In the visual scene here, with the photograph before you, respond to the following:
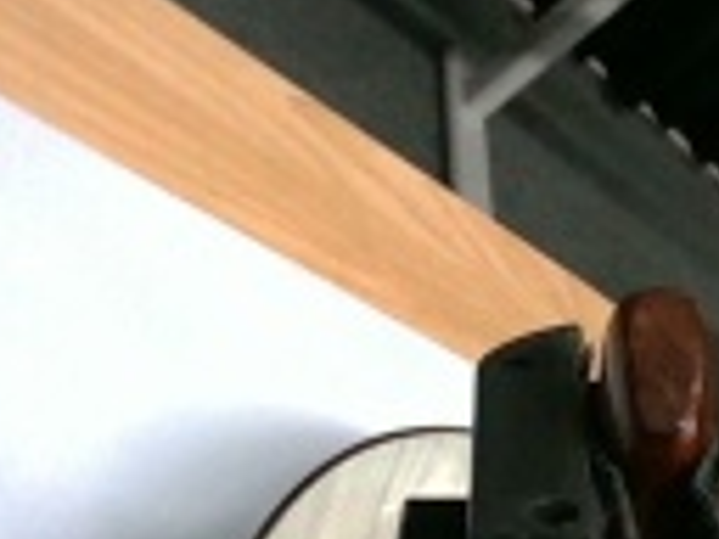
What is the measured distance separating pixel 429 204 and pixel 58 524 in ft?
0.687

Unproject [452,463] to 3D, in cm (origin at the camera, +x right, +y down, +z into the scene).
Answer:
(1.8, 3.7, 23.0)

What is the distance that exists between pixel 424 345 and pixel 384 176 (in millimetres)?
85

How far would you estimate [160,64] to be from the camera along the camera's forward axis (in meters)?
0.329

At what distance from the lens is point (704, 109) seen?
2.391 meters

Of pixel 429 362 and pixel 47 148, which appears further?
pixel 429 362

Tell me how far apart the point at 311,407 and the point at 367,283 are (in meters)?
0.080

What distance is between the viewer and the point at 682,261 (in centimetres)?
216.4

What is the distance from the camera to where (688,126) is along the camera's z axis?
2.424 meters

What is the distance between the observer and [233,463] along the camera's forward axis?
0.234m

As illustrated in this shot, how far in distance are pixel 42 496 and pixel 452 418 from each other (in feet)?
0.393

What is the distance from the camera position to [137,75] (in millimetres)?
318

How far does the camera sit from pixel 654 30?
2248 mm

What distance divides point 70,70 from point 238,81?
0.060 metres

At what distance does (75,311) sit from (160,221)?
0.038 metres

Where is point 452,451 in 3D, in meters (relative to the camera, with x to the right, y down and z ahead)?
(0.018, 0.035, 0.229)

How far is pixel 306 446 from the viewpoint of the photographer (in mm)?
251

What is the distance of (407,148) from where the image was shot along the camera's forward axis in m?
1.687

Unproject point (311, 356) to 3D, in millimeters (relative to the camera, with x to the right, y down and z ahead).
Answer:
(-10, 19, 269)
